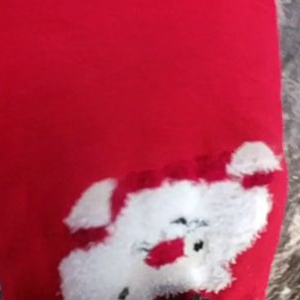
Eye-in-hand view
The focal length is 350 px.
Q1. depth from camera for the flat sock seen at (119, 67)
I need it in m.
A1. Around 0.068m

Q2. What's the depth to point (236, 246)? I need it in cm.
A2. Around 8.9cm

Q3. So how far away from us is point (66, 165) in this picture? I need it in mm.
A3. Around 67mm

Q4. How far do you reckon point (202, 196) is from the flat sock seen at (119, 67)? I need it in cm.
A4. Around 3.6cm

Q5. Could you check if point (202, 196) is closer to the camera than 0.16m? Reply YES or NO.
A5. YES

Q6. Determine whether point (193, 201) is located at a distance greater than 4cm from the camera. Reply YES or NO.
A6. YES

